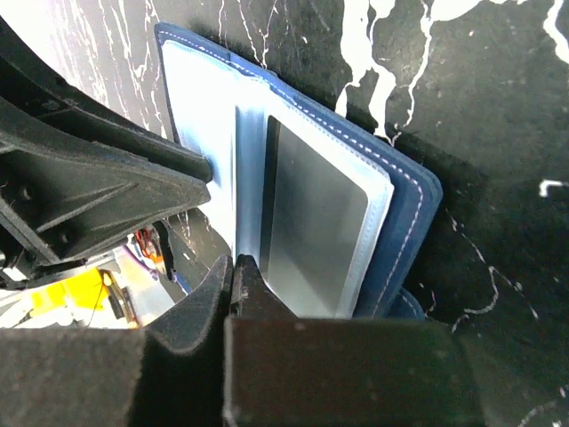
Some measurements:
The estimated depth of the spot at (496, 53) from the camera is 8.2 centimeters.
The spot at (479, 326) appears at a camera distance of 10.9 centimeters.
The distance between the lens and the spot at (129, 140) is 18.2 centimeters.
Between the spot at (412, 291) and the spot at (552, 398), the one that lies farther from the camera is the spot at (412, 291).
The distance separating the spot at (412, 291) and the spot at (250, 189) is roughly 7.6 centimeters.
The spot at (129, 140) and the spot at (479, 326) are 16.2 centimeters apart.
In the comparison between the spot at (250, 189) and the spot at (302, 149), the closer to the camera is the spot at (302, 149).
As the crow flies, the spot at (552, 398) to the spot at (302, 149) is 9.5 centimeters.
